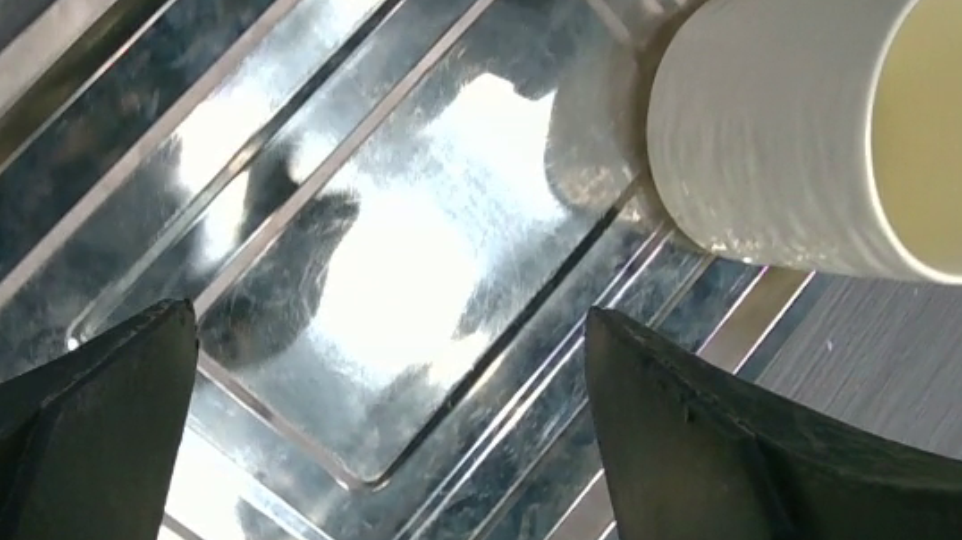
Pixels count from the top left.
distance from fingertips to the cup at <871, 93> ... 14.0 cm
